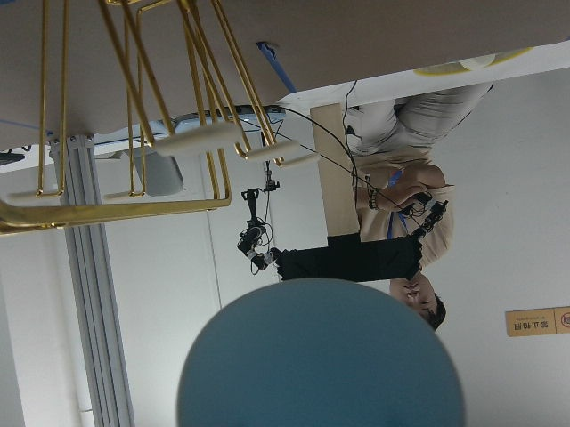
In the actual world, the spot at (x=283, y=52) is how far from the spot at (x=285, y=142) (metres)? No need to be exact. It's about 0.32 m.
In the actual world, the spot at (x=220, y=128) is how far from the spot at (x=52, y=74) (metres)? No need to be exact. It's about 0.41 m.
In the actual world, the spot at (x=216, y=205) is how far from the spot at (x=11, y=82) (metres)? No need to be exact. It's about 0.34 m.
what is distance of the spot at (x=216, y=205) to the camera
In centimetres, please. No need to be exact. Depth: 27 cm.
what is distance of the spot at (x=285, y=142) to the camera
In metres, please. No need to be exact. Looks like 0.19 m.
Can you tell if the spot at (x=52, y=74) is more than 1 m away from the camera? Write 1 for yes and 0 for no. 0
